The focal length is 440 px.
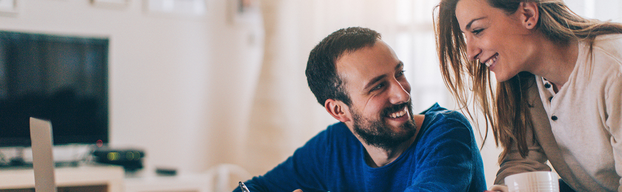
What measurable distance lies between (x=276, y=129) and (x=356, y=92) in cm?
191

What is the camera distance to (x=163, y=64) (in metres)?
2.94

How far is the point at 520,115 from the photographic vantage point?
3.59 ft

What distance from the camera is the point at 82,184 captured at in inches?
85.0

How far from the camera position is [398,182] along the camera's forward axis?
3.53ft

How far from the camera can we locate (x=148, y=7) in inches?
112

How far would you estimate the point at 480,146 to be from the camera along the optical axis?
1.13 meters

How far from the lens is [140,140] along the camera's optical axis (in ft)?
9.29

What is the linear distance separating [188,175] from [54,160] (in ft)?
2.39

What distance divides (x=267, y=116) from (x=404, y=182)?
1.98 metres

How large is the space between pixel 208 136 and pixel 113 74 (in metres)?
0.78

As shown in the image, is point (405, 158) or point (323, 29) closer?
point (405, 158)

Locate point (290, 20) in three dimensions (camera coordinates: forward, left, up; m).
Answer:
(2.91, 0.14, 0.49)

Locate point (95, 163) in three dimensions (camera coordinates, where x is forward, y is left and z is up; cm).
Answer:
(241, 118, -37)

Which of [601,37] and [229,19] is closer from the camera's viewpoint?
[601,37]

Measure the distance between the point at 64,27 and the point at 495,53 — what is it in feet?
8.08

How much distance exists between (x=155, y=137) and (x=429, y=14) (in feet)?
6.17

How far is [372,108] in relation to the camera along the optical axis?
1.06m

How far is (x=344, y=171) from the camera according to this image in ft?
4.06

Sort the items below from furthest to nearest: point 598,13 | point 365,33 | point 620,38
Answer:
point 598,13
point 365,33
point 620,38

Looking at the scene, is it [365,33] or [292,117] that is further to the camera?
[292,117]

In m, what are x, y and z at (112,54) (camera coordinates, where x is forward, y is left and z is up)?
(2.72, 1.22, 0.26)

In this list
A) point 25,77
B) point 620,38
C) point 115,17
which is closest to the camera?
point 620,38
